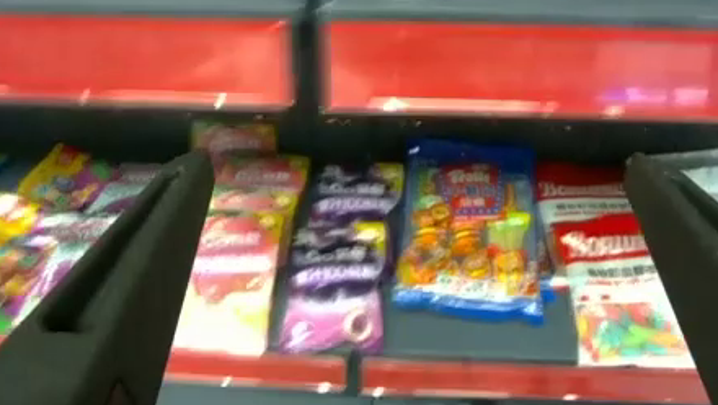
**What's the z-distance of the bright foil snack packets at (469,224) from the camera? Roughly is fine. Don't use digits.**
Twenty-four inches

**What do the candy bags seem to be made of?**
Thin, shiny plastic film

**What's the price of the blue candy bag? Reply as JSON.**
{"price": null, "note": "can't tell from the photo"}

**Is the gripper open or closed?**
The gripper is open.

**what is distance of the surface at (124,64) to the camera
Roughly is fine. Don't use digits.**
Ten inches

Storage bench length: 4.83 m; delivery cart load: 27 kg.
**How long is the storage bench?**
The storage bench is 4.83 m long.

